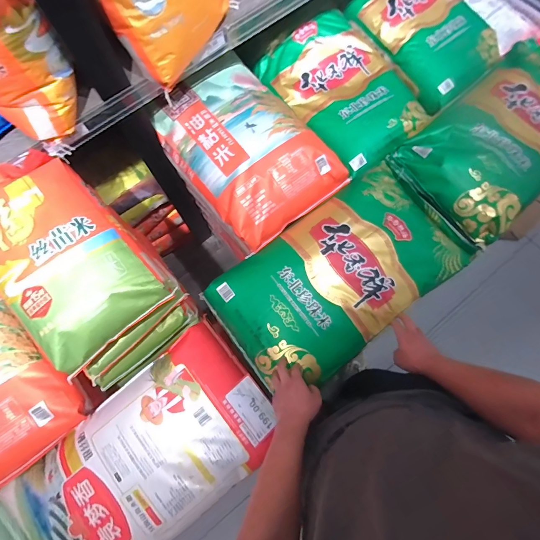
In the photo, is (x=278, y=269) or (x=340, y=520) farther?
(x=278, y=269)

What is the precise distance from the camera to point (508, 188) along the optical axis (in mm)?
833

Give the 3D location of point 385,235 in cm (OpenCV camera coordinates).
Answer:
(29.7, -8.8, 83.1)

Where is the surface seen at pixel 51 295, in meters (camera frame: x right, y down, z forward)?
(-0.442, 0.051, 0.652)

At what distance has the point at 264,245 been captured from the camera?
2.826 feet

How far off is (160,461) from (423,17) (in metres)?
1.50

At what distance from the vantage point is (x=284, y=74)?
1003 millimetres

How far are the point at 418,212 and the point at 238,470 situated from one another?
2.598 ft

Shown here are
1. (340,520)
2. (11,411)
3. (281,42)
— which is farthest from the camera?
(281,42)

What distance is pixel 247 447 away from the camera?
2.446 feet

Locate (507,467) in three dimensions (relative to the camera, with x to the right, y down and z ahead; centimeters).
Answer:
(19.6, 16.3, 26.6)

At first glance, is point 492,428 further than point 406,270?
No

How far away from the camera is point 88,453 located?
28.64 inches

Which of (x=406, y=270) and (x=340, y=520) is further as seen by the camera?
(x=406, y=270)

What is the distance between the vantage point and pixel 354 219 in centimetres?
84.6

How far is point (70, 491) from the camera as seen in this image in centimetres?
71.2

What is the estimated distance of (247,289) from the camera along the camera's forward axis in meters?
0.81

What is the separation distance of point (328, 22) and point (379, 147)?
0.45m

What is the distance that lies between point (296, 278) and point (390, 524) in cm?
57.2

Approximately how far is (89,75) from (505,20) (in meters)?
1.43

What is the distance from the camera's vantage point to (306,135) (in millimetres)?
873

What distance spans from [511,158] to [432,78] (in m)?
0.43

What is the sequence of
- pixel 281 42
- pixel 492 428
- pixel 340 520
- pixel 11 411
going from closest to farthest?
pixel 340 520
pixel 492 428
pixel 11 411
pixel 281 42
